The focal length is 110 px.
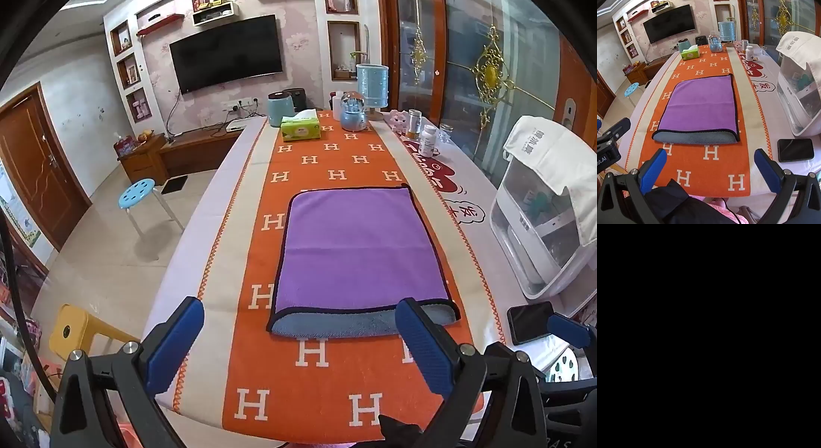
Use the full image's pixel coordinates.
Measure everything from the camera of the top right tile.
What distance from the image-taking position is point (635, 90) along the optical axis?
2174 mm

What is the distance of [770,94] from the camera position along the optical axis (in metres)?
0.396

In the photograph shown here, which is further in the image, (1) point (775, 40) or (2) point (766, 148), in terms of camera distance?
(1) point (775, 40)

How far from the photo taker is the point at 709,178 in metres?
0.242

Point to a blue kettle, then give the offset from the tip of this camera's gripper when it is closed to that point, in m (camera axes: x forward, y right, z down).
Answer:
(683,44), offset (0.648, -0.230, -0.639)

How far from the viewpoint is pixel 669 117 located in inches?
15.46

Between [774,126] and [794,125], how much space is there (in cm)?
7.9

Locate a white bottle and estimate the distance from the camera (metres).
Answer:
[750, 53], 0.554 metres

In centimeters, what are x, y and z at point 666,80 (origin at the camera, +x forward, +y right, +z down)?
(59.4, -26.3, -19.6)

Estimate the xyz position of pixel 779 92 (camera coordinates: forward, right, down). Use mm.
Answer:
(371, 297, -88)

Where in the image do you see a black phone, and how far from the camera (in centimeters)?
(795,150), 23.0 centimeters

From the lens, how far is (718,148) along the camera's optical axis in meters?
0.295

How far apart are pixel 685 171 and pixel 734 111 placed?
0.256 meters

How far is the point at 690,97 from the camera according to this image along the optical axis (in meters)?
0.443

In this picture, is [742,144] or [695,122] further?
[695,122]

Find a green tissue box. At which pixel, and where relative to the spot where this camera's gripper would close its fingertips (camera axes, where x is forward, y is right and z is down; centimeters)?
(690,53), offset (57.4, -14.0, -48.6)

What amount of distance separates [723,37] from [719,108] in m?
0.728

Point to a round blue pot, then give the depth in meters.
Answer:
(715, 45), 0.705 meters

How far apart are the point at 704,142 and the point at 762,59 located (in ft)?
2.252

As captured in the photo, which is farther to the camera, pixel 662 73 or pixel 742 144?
pixel 662 73

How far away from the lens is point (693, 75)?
0.567 m

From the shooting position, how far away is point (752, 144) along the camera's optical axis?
0.284m
